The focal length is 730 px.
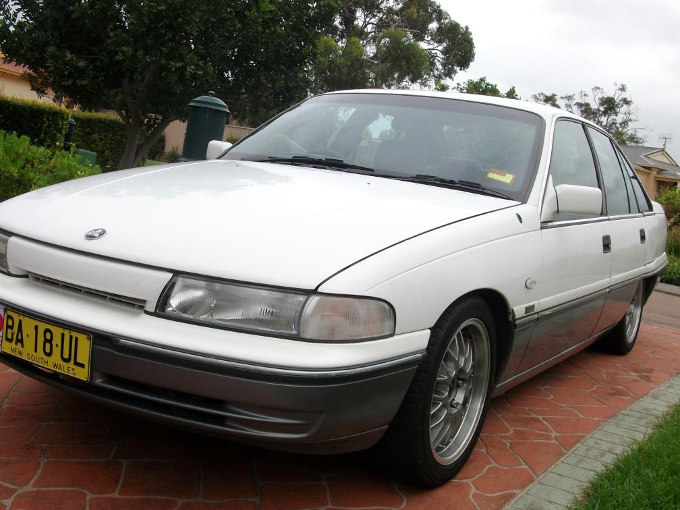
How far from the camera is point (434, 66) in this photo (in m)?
42.0

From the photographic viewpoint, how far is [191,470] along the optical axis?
282 cm

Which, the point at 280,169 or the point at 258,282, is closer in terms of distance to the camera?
the point at 258,282

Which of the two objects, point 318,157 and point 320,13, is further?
point 320,13

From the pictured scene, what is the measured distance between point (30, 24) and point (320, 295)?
36.2 feet

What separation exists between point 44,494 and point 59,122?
10.0 m

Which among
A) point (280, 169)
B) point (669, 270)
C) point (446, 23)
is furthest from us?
point (446, 23)

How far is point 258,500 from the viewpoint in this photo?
2.65 m

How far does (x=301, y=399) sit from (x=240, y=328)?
275 millimetres

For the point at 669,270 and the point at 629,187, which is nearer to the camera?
the point at 629,187

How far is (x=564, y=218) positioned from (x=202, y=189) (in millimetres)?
1738

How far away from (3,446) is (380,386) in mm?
1582

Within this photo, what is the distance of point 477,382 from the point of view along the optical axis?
9.97 feet

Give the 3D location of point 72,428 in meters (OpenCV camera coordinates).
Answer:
(-1.12, 0.73, 3.07)

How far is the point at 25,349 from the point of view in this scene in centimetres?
243

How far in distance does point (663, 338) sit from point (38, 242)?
564 cm

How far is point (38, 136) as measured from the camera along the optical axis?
1113 cm

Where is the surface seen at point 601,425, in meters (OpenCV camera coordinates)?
(1.37, 0.89, 3.84)

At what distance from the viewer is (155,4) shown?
10.4 metres

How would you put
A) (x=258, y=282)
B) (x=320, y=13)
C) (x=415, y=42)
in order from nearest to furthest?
1. (x=258, y=282)
2. (x=320, y=13)
3. (x=415, y=42)

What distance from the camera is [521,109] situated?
3766 mm

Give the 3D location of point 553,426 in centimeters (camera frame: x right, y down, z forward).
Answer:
(110, 88, 379)

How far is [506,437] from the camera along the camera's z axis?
3546mm
